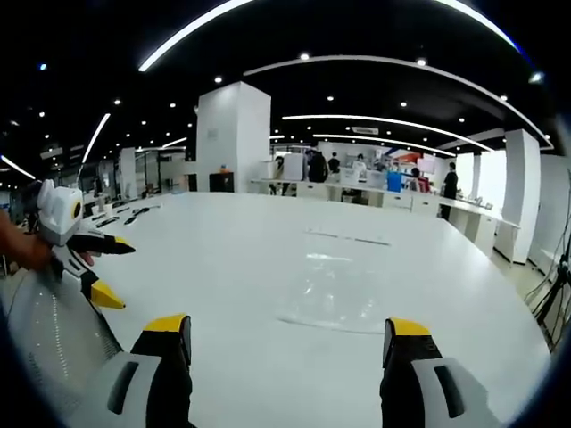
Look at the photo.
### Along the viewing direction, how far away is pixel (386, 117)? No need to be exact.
3.98 metres

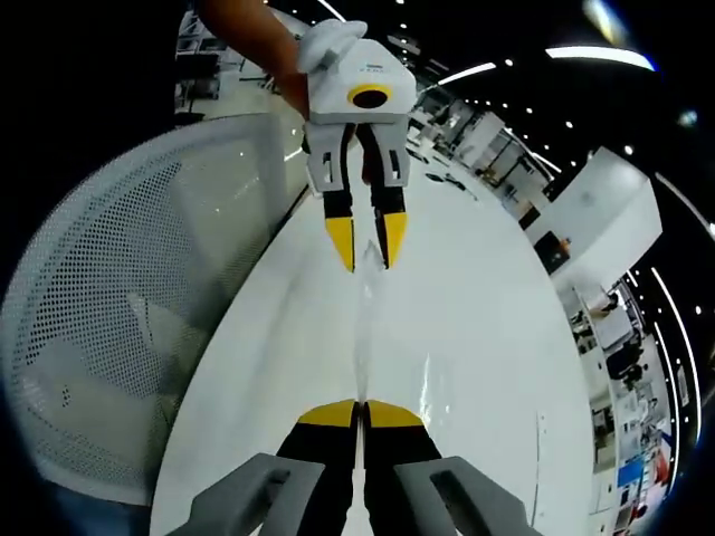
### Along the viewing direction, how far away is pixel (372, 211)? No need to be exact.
0.45 metres

